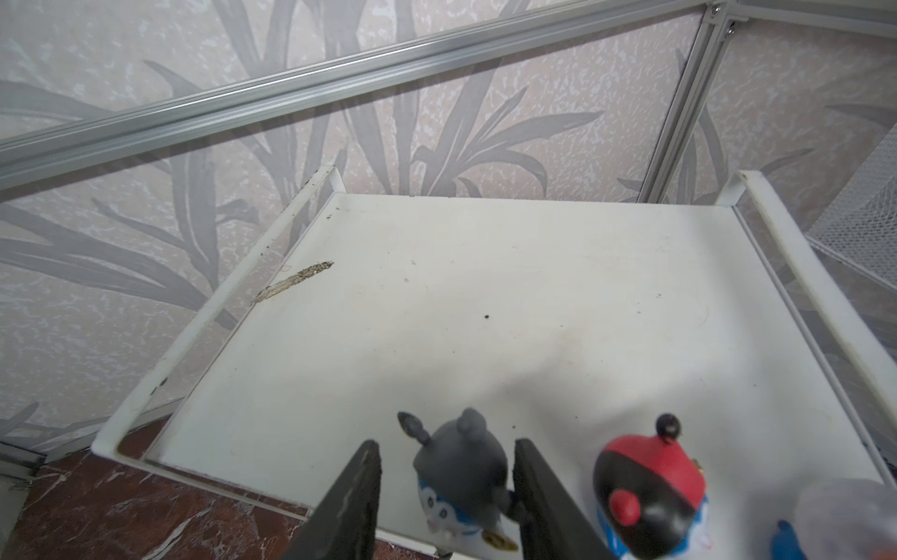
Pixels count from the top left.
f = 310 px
(1) Of the red-black-headed toy at pixel 650,484 and the grey-headed toy at pixel 461,470, how many sit further right in the photo than the grey-headed toy at pixel 461,470: none or one?
Solution: One
(2) Scanning the image from right to left, would you reach the red-black-headed toy at pixel 650,484 after or before the gripper?
Solution: Before
